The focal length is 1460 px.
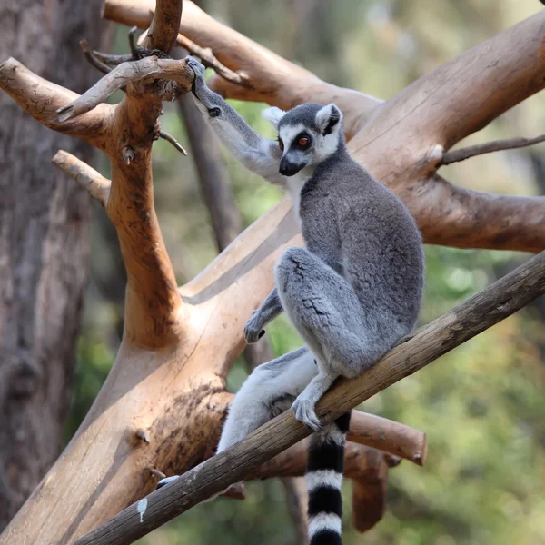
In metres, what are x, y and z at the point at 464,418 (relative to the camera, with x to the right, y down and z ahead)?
(2.37, 1.80, 18.02)

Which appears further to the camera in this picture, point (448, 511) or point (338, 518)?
point (448, 511)

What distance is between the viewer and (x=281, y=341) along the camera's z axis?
12.3m

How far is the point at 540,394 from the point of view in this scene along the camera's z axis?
22.5m

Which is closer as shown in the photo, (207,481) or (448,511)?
(207,481)

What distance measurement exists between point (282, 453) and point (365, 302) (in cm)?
278

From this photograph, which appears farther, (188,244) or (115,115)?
(188,244)

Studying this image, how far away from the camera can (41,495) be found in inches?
302

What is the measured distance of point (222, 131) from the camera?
7.81 m

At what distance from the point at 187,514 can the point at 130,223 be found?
501 inches

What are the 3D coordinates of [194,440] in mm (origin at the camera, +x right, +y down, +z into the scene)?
(-436, 942, 8219)

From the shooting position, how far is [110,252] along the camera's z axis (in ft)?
65.0

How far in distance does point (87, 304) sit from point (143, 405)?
511 inches

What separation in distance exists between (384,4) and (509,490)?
12093 mm

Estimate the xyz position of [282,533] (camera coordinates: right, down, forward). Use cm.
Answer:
(12, 322, 1805)

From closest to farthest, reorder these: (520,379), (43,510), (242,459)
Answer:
1. (242,459)
2. (43,510)
3. (520,379)

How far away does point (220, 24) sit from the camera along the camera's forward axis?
34.8 ft

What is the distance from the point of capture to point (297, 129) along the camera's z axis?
7336 mm

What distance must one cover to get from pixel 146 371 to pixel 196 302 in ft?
2.16

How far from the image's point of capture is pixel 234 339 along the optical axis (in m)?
8.66

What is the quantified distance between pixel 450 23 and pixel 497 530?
42.9 feet

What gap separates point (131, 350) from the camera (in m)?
8.42

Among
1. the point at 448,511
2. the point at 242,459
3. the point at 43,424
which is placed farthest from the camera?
the point at 448,511
